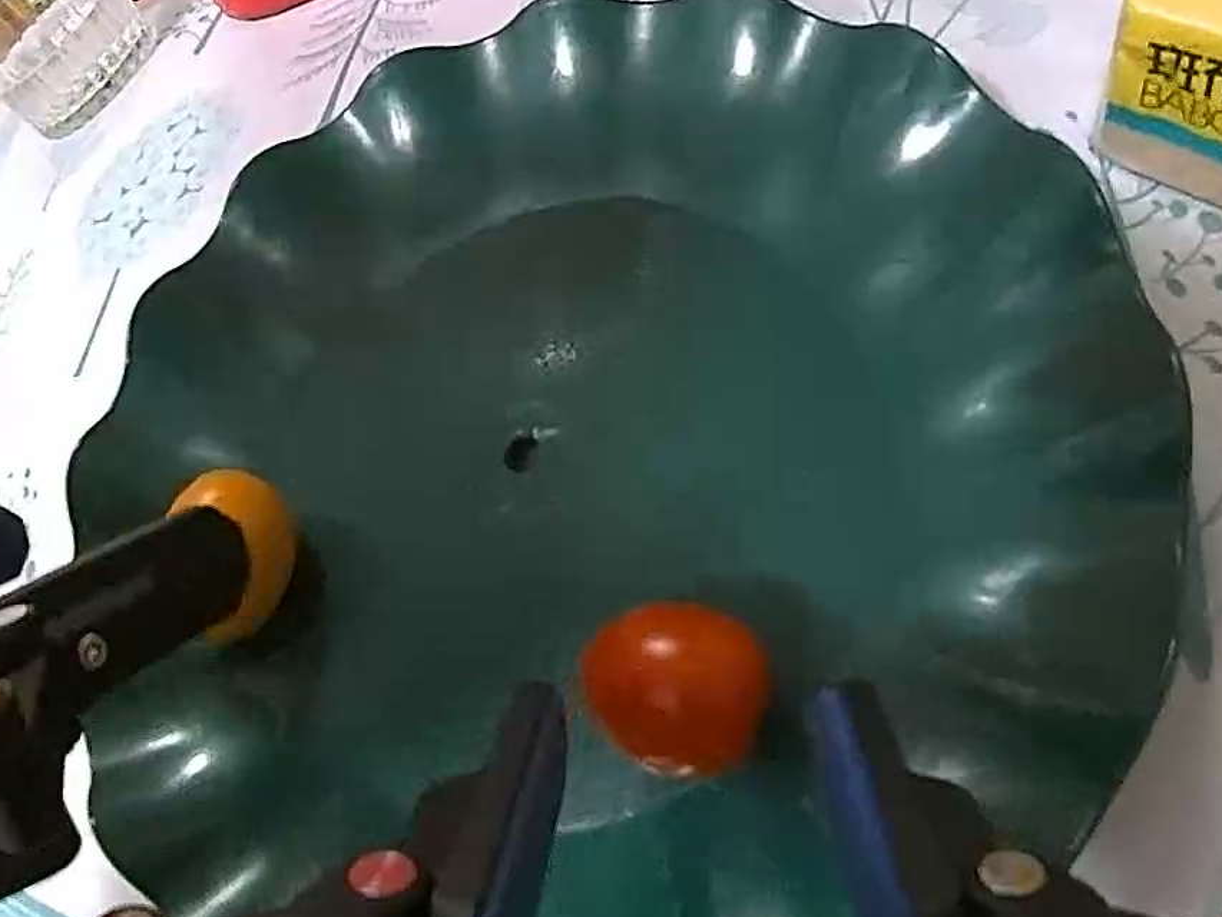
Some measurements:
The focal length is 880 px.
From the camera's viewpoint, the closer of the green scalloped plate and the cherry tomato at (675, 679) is the cherry tomato.
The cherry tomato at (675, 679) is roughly 3.0cm across.
